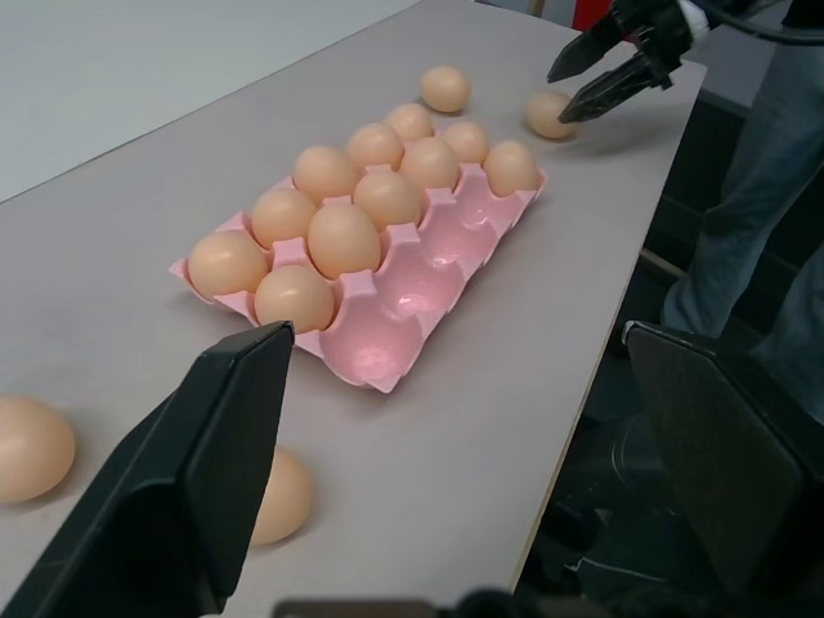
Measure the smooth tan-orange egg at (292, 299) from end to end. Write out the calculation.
True span ≈ 3.6 cm
Endpoints: (255, 299), (332, 299)
Span in the image = 332 - 255 = 77 px
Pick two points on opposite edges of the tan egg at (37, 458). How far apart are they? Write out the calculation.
True span ≈ 3.5 cm
Endpoints: (37, 401), (37, 495)
Span in the image = 495 - 401 = 94 px
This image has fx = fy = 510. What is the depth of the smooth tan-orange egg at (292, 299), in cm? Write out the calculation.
Depth = focal length · true span / span in the image = 510 · 3.6 / 77 = 23.8 cm
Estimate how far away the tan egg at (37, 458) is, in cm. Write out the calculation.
Depth = focal length · true span / span in the image = 510 · 3.5 / 94 = 19.0 cm
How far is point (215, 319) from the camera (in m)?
0.27
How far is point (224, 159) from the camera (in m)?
0.37
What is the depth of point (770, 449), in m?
0.06
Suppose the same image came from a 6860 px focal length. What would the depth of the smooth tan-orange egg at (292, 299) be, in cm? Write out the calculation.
Depth = focal length · true span / span in the image = 6860 · 3.6 / 77 = 320.7 cm
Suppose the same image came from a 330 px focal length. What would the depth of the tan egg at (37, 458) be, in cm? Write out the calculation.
Depth = focal length · true span / span in the image = 330 · 3.5 / 94 = 12.3 cm
